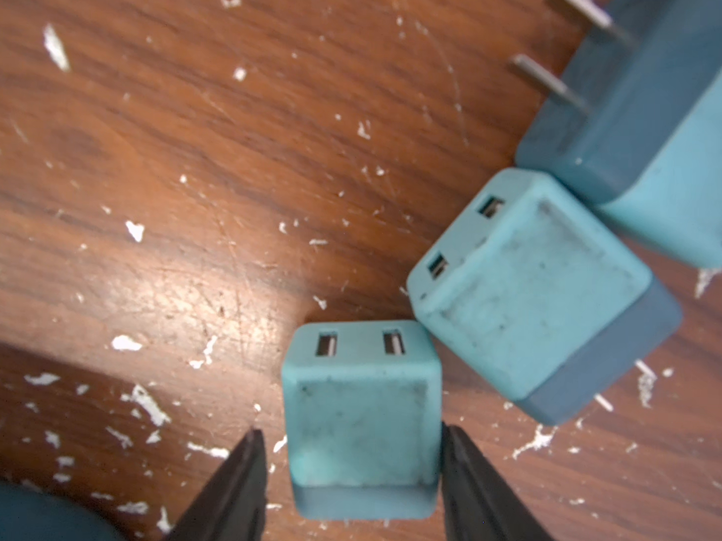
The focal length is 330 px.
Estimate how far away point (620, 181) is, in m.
0.065
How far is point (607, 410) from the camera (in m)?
0.114
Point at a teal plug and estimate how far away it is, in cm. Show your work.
Position in the image: (362, 375)
Edges: (286, 422), (441, 418)
Apparent size = √((441 - 286)² + (422 - 418)²) = 155 px
Real size ≈ 3.8 cm
Distance from the camera = focal length × real size / apparent size = 330 × 3.8 / 155 = 8.1 cm
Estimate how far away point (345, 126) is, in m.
0.088
